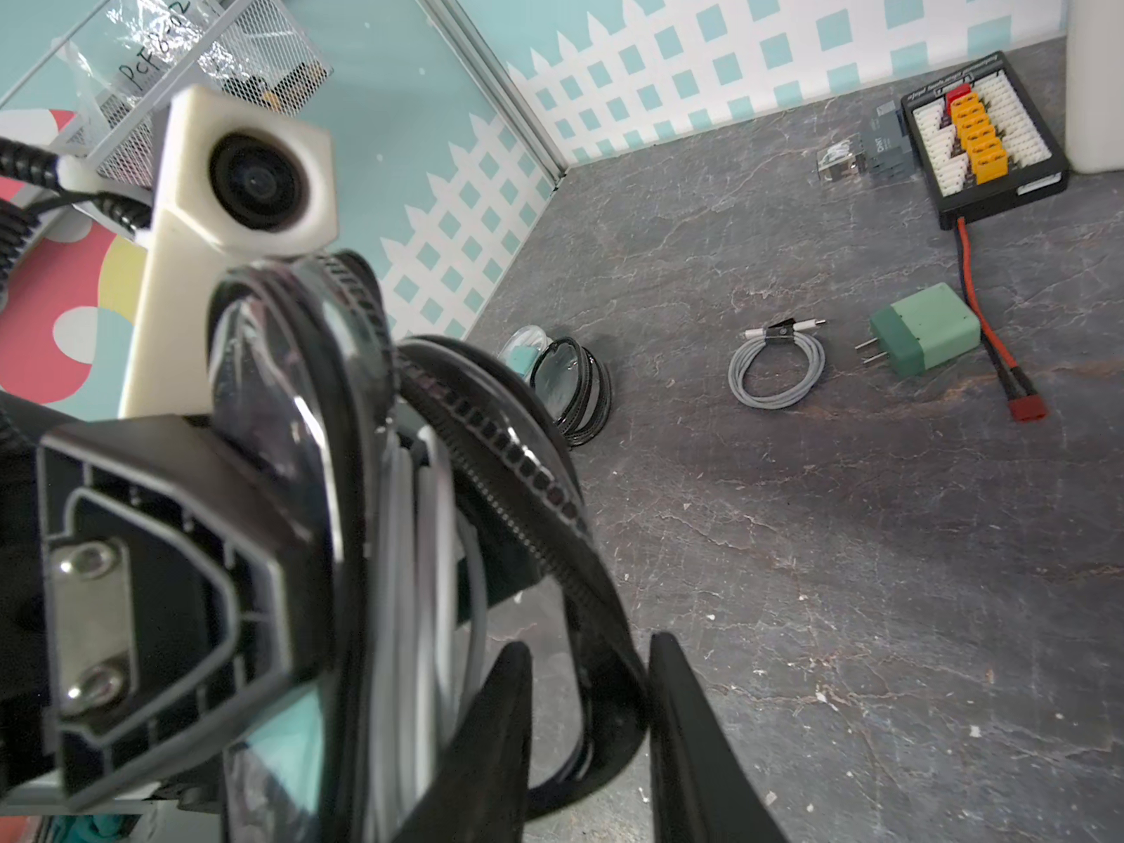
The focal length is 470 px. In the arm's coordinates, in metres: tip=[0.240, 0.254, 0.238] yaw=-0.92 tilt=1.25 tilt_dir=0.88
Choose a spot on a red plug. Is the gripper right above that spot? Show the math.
Red plug: pixel (1026, 408)
Going straight down, the gripper lands at: (846, 779)
Gap right in the image ≈ 0.145 m
Gap up in the image ≈ 0.146 m
Image right, in the arm's axes = (cos(yaw), sin(yaw)) = (cos(-0.92), sin(-0.92)) = (0.606, -0.796)
Image up, in the arm's axes = (-sin(yaw), cos(yaw)) = (0.796, 0.606)
Move = gap right × image right + gap up × image up = 0.145 × (0.606, -0.796) + 0.146 × (0.796, 0.606) = (0.204, -0.027) m
New position = tip + move = (0.240, 0.254) + (0.204, -0.027) = (0.444, 0.227) m
Length of the move = √(0.204² + (-0.027)²) = 0.206 m
Lined up (within 0.02 m)? 0.206 ≥ 0.02, so no
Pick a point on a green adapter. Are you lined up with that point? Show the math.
Green adapter: pixel (927, 329)
Going straight down, the gripper lands at: (846, 779)
Gap right in the image ≈ 0.123 m
Gap up in the image ≈ 0.202 m
Image right, in the arm's axes = (cos(yaw), sin(yaw)) = (cos(-0.92), sin(-0.92)) = (0.606, -0.796)
Image up, in the arm's axes = (-sin(yaw), cos(yaw)) = (0.796, 0.606)
Move = gap right × image right + gap up × image up = 0.123 × (0.606, -0.796) + 0.202 × (0.796, 0.606) = (0.235, 0.025) m
New position = tip + move = (0.240, 0.254) + (0.235, 0.025) = (0.475, 0.279) m
Length of the move = √(0.235² + 0.025²) = 0.236 m
Lined up (within 0.02 m)? 0.236 ≥ 0.02, so no
